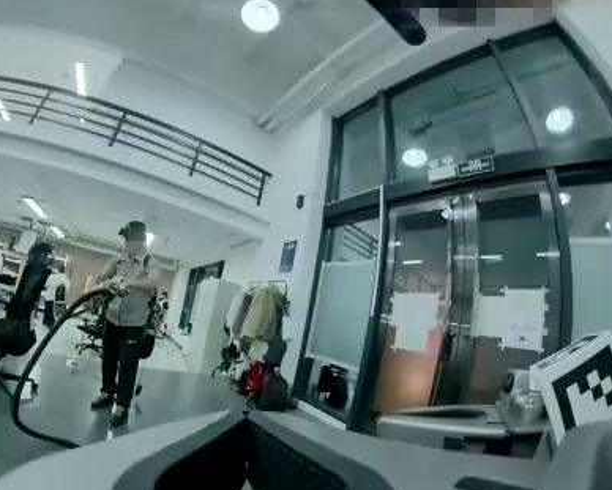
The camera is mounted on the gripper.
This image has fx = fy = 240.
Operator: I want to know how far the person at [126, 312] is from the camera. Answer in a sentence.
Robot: The person at [126, 312] sits about 4.9 feet away.
